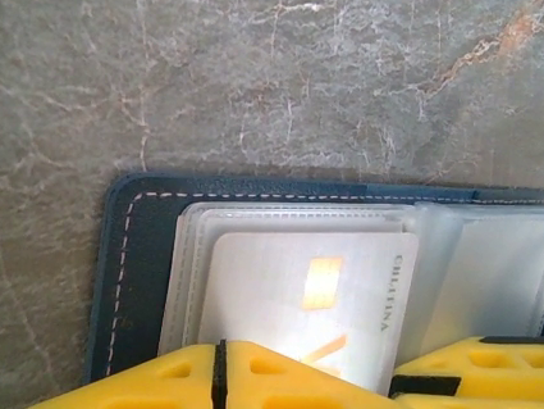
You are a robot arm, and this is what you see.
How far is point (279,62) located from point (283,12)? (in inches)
~0.3 inches
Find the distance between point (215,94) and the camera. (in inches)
~3.4 inches
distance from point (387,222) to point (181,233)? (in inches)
~2.0 inches
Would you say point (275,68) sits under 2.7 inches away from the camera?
no
